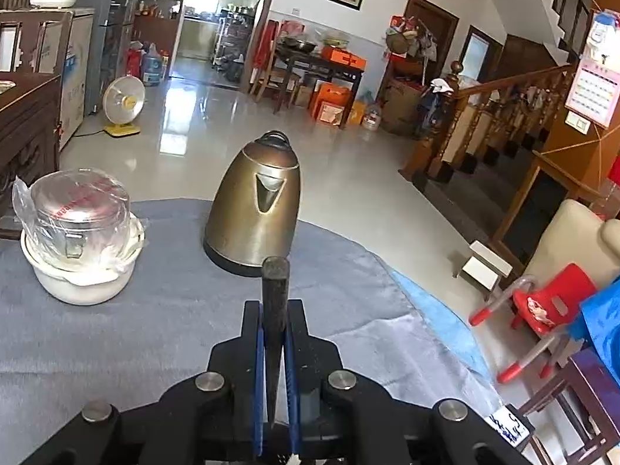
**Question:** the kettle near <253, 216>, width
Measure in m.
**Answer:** About 0.133 m

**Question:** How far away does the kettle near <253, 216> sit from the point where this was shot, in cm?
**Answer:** About 55.4 cm

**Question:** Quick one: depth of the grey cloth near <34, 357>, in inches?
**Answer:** About 13.9 in

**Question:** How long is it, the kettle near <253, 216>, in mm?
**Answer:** About 243 mm

